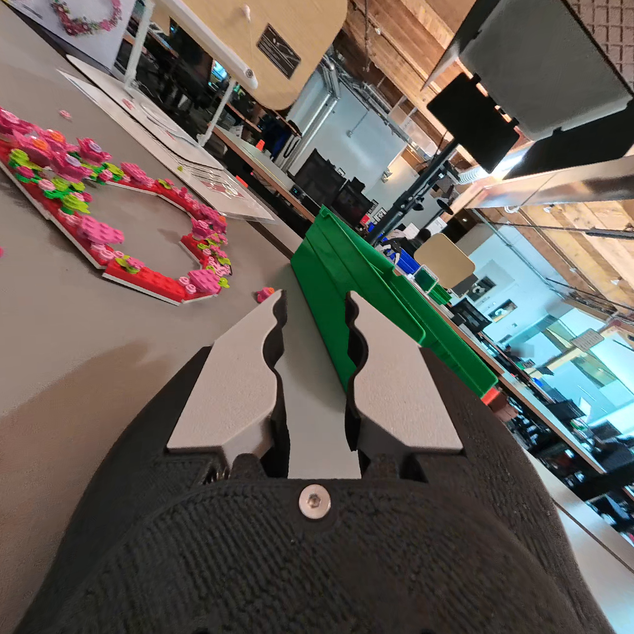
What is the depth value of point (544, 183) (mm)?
Approx. 3620 mm.
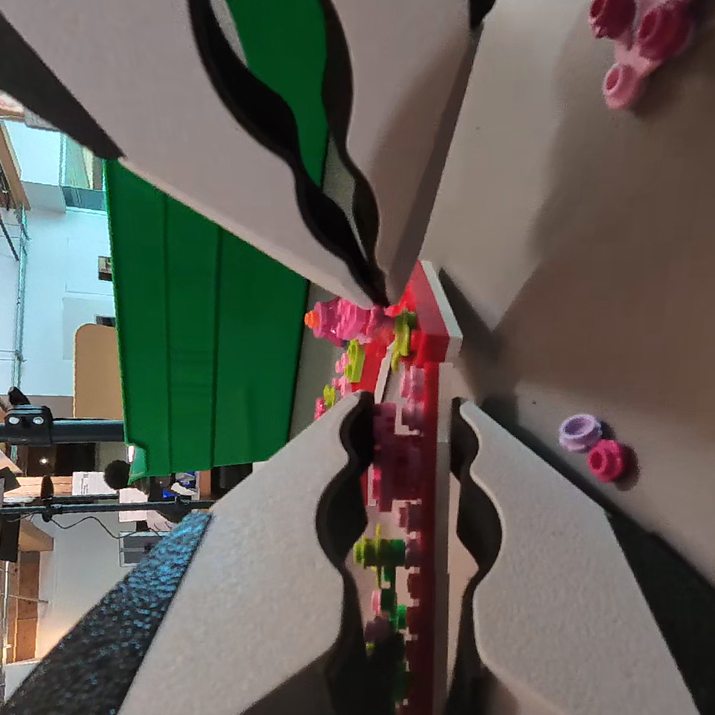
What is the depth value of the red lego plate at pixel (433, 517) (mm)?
Approx. 123 mm.
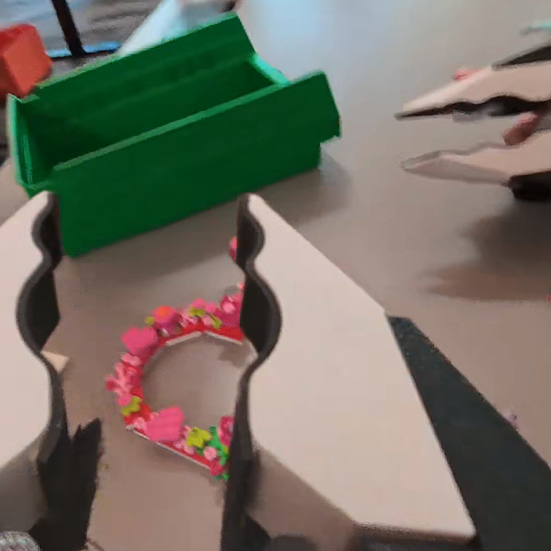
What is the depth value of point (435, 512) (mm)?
Approx. 71 mm.
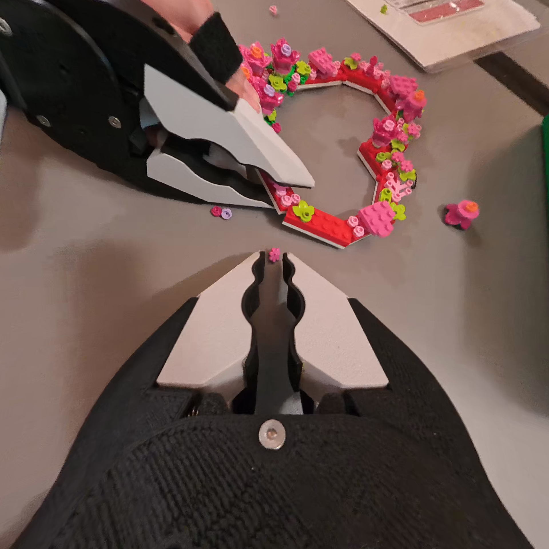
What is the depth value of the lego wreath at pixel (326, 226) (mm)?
Approx. 156 mm.
